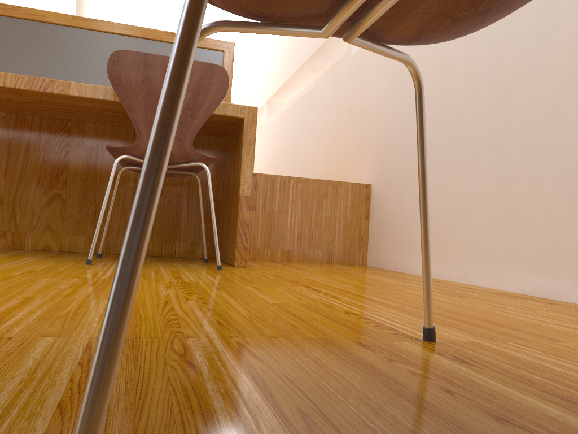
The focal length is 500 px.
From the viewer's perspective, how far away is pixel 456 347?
650 mm

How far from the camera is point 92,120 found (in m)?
2.09

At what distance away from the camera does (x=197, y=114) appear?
1671 mm

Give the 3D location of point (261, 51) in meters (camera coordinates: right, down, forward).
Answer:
(-0.33, -2.02, 6.10)

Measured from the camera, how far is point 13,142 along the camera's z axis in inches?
81.3

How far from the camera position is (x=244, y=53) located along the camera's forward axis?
726 cm

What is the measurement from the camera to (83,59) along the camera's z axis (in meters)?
2.19

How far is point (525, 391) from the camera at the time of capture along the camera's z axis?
0.47m

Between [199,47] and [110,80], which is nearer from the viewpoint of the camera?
[110,80]

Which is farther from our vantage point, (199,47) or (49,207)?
(199,47)

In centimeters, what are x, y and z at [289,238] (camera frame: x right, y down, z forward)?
(0, 11, 243)

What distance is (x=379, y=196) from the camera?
246 centimetres

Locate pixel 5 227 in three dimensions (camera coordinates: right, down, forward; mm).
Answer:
(-1160, 43, 2051)

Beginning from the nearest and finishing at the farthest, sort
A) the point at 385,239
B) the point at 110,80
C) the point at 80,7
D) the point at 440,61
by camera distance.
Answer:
the point at 110,80, the point at 440,61, the point at 385,239, the point at 80,7

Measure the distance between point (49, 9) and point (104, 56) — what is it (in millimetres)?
7004

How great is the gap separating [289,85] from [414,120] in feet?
8.16

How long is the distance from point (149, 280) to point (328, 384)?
85 centimetres

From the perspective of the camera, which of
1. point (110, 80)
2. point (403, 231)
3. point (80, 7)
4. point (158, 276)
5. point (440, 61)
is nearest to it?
point (158, 276)

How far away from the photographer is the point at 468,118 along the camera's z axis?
1.81 m

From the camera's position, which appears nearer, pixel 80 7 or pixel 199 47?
pixel 199 47

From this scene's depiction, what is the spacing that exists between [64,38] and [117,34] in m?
0.22

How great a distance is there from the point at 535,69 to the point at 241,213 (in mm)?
1077

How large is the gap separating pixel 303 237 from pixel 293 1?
1992 millimetres
